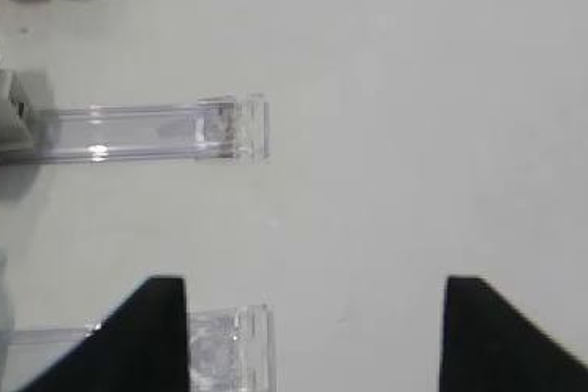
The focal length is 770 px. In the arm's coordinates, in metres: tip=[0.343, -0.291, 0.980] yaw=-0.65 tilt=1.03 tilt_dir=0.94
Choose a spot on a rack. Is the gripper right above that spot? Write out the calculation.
Rack: pixel (220, 354)
Where the gripper would land: below the picture
Error right in the picture ≈ -0.044 m
Error up in the picture ≈ 0.085 m
Picture right, in the arm's axes = (cos(yaw), sin(yaw)) = (cos(-0.65), sin(-0.65)) = (0.796, -0.605)
Picture up, in the arm's axes = (-sin(yaw), cos(yaw)) = (0.605, 0.796)
Move = error right * picture right + error up * picture up = -0.044 * (0.796, -0.605) + 0.085 * (0.605, 0.796) = (0.016, 0.094) m
Target = tip + move = (0.343, -0.291) + (0.016, 0.094) = (0.359, -0.197) m
Length of the move = sqrt(0.016^2 + 0.094^2) = 0.095 m
Lined up (within 0.02 m)? 0.095 >= 0.02, so no
